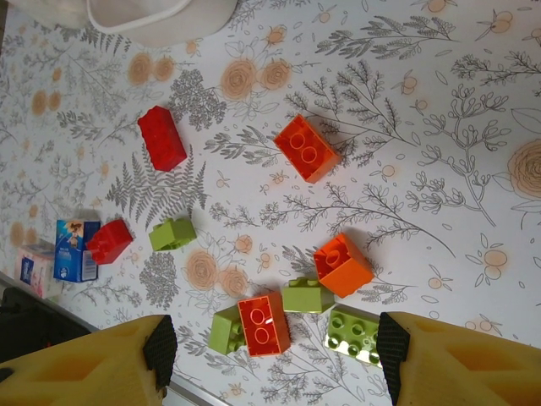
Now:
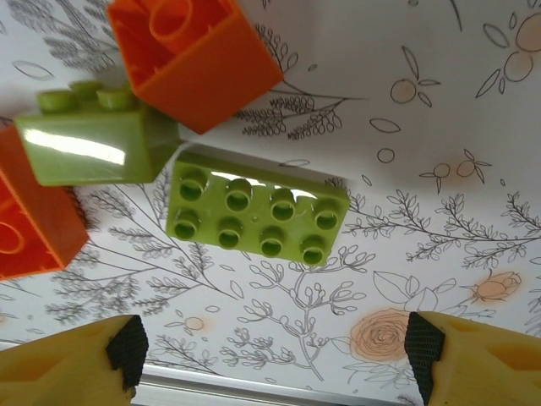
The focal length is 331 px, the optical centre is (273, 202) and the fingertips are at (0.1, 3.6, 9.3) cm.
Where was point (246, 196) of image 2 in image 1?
[361, 328]
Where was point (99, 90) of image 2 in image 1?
[308, 280]
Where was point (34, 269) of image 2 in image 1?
[269, 352]
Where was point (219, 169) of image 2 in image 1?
[349, 315]
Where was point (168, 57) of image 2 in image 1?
[331, 270]
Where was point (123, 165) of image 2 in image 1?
[312, 306]
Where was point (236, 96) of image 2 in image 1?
[356, 283]
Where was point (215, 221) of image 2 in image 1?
[347, 340]
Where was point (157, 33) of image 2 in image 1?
[328, 262]
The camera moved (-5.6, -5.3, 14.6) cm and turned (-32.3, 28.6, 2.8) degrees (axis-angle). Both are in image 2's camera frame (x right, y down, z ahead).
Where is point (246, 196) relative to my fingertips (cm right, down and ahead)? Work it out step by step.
Match in image 1: (361, 328)
Lens distortion: small
Without the rotation = (361, 328) rotated by (32.3, -28.6, -2.8) degrees = (189, 131)
Shift in y = 131 - 196 = -65 px
Pixels from centre = 131 - 202 = -71 px
Depth = (focal length * move down - pixels from centre * move ahead) / shift = (331 * (-5.3) - (-71) * 14.6) / (-65) = (-1754.3 - (-1036.6)) / (-65) = -717.7 / (-65) = 11.0 cm
Right of the camera = (x - centre x) * depth / focal length = (246 - 273) * 11.0 / 331 = -0.9 cm
Down from the camera = (y - centre y) * depth / focal length = (196 - 202) * 11.0 / 331 = -0.2 cm
Offset = (right, down, depth) - fingertips = (-0.9, -0.2, 11.0) - (0.1, 3.6, 9.3) = (-1.0, -3.8, 1.7) cm
Between the fingers? no
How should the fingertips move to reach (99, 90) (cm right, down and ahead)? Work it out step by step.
Match in image 1: (308, 280)
Lens distortion: small, but there's too little parallax to triangulate reliably
Depth by eye ≈ 8.5 cm
Right of the camera = (x - centre x) * depth / focal length = (99 - 273) * 8.5 / 331 = -4.5 cm
Down from the camera = (y - centre y) * depth / focal length = (90 - 202) * 8.5 / 331 = -2.9 cm
Offset = (right, down, depth) - fingertips = (-4.5, -2.9, 8.5) - (0.1, 3.6, 9.3) = (-4.6, -6.5, -0.8) cm
Between the fingers? no
